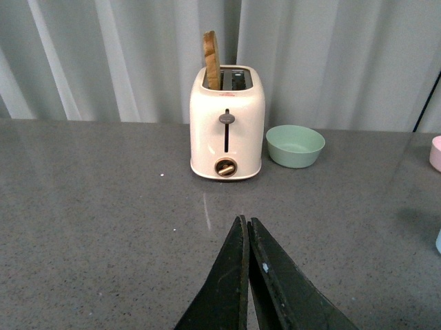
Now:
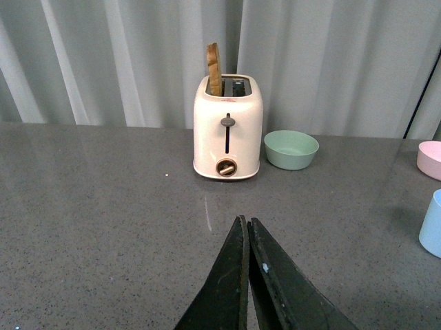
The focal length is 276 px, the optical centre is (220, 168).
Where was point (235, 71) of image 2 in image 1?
[234, 62]
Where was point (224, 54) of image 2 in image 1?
[222, 44]
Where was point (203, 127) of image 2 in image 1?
[200, 124]
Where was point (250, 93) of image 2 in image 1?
[251, 86]
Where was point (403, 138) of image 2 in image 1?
[413, 131]
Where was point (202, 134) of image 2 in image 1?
[199, 131]
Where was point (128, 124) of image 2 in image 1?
[122, 119]
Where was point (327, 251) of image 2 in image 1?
[336, 261]
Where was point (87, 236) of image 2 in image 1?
[75, 245]
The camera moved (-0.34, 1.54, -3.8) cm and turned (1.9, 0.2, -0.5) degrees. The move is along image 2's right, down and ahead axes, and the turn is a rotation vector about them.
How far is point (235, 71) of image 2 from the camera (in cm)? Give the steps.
Match in image 1: (234, 62)
Lens distortion: small
Without the rotation = (234, 62) rotated by (-1.9, -0.2, 0.5) degrees = (234, 73)
Parallax in y = 73 − 71 = 2 px, too small to triangulate
Estimated depth ≈ 69.1 cm
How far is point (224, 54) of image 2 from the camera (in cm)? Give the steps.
Match in image 1: (222, 44)
Lens distortion: small
Without the rotation = (222, 44) rotated by (-1.9, -0.2, 0.5) degrees = (222, 55)
Parallax in x = 222 − 224 = -2 px, too small to triangulate
Estimated depth ≈ 65.7 cm
